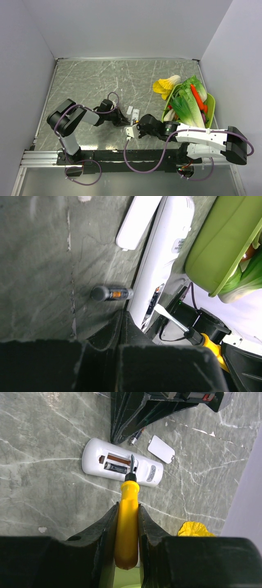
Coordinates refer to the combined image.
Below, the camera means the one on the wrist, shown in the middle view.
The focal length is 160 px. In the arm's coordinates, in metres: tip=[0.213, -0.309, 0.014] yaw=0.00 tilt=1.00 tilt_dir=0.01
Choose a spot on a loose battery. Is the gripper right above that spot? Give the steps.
Loose battery: at (111, 293)
Where the gripper would land: (119, 311)
Offset right in the picture ≈ -0.018 m
Offset up in the picture ≈ 0.050 m
Picture right, in the arm's axes = (cos(yaw), sin(yaw)) = (cos(0.00), sin(0.00)) = (1.000, 0.000)
Picture up, in the arm's axes = (-sin(yaw), cos(yaw)) = (0.000, 1.000)
Move = offset right × picture right + offset up × picture up = -0.018 × (1.000, 0.000) + 0.050 × (0.000, 1.000) = (-0.018, 0.050) m
Target = tip + move = (0.213, -0.309) + (-0.018, 0.050) = (0.195, -0.259) m
Distance to move = √((-0.018)² + 0.050²) = 0.053 m
Lined up (within 0.02 m)? 0.053 ≥ 0.02, so no
